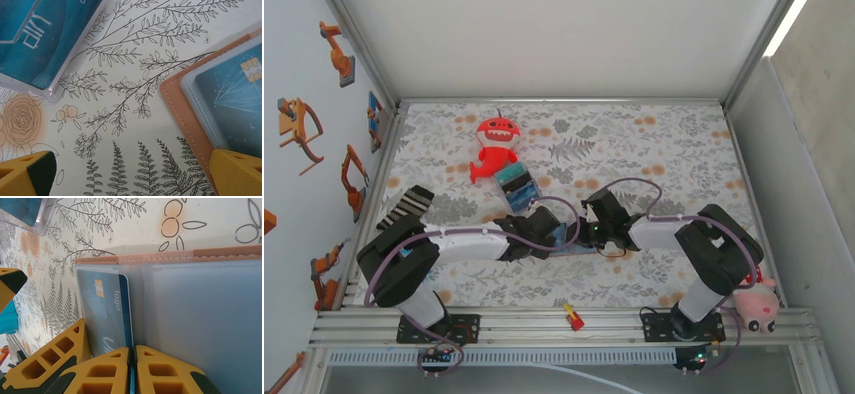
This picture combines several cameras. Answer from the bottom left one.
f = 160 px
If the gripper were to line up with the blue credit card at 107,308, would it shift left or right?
Left

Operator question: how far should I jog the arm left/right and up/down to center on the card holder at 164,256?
Right: 1.6 cm, up: 5.4 cm

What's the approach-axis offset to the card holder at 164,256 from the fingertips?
1.1 cm

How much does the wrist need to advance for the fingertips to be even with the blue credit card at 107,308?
1.7 cm

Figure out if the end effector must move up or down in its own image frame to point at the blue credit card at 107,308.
Up

